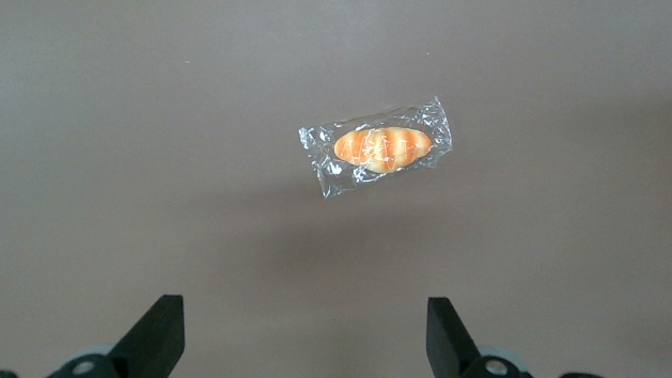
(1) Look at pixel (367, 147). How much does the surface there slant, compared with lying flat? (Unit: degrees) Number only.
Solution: 11
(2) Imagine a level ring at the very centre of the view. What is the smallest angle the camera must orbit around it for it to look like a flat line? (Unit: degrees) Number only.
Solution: 76
